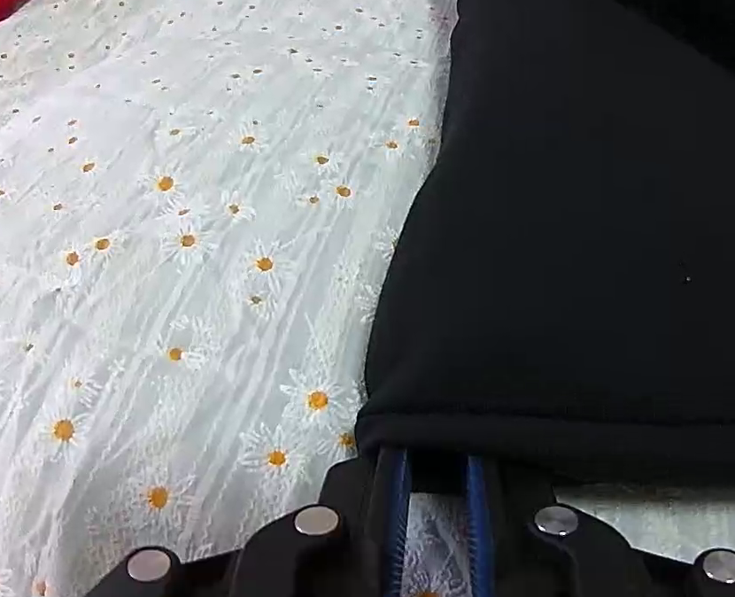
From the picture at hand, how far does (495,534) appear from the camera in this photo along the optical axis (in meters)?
0.075

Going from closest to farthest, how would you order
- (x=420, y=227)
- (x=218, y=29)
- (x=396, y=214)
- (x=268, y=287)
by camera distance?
(x=420, y=227) → (x=268, y=287) → (x=396, y=214) → (x=218, y=29)

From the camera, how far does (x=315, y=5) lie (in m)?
0.345

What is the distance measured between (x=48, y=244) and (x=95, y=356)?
5.4cm

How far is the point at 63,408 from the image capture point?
11.9 cm

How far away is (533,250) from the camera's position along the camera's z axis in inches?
4.30

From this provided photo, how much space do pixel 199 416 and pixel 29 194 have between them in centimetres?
12.4

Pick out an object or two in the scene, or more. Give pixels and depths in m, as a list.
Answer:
- large black garment [662,217]: 0.113 m
- daisy-print bedspread [87,263]: 0.151 m

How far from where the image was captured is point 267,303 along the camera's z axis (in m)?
0.144

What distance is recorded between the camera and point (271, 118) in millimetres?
207

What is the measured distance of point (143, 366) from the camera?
0.423 ft

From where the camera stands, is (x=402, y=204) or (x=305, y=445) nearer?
(x=305, y=445)

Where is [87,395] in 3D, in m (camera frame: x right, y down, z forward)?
(-0.070, 0.024, 0.122)

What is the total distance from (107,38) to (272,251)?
0.272 m

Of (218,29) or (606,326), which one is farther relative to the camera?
(218,29)

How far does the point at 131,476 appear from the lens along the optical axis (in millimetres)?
110

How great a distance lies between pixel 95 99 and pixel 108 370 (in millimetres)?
163

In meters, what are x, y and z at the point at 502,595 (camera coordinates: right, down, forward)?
(0.017, 0.040, 0.064)
